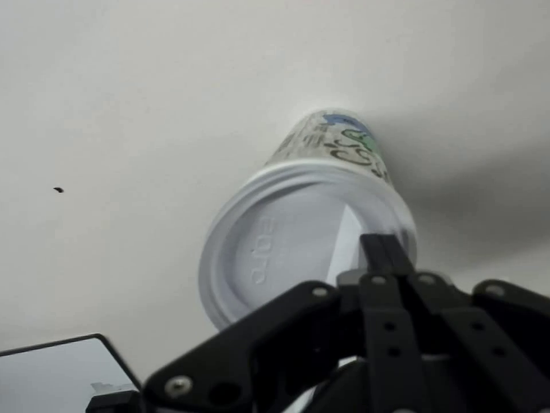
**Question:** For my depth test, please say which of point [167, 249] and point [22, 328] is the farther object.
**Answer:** Point [22, 328].

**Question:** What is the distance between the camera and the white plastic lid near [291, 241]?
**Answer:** Roughly 18.2 centimetres.

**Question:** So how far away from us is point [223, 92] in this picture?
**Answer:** Roughly 28.1 centimetres.

